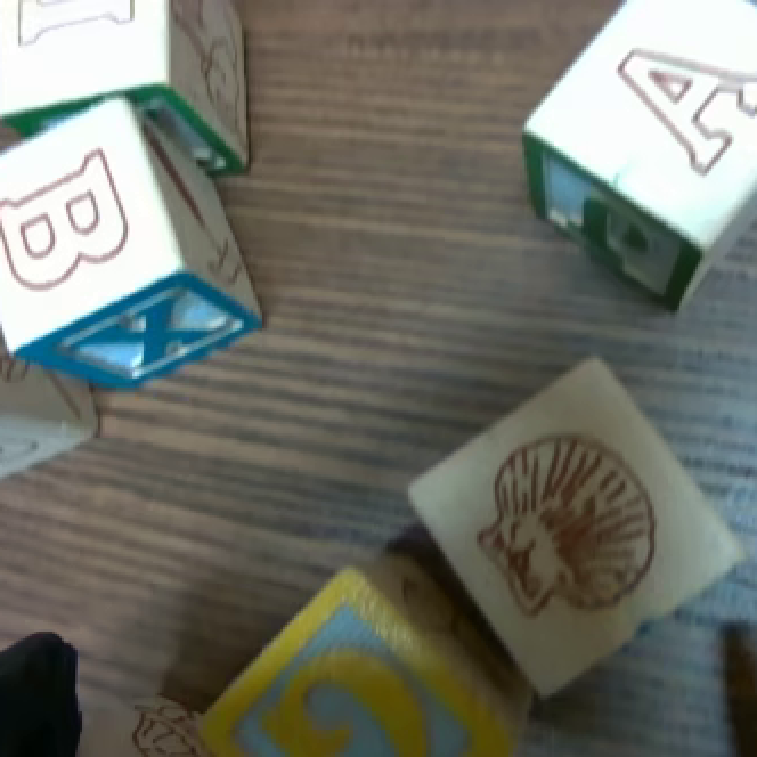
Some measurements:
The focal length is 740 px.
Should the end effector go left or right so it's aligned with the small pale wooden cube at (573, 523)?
Right.
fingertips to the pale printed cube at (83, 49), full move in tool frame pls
Left 54 millimetres / up 74 millimetres / forward 51 millimetres.
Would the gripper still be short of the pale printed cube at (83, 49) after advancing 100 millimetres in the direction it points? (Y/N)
N.
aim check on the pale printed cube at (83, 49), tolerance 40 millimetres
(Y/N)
N.
